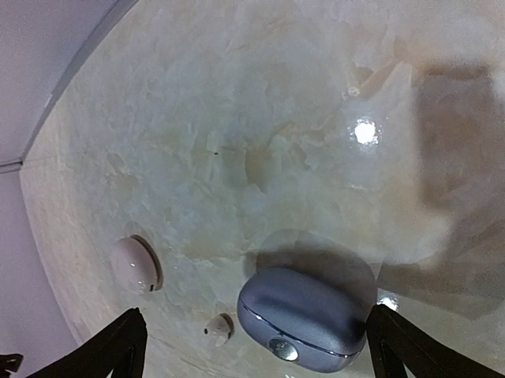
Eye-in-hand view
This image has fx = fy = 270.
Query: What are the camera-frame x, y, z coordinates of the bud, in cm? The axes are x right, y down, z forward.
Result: (-2.4, 9.2, 16.0)
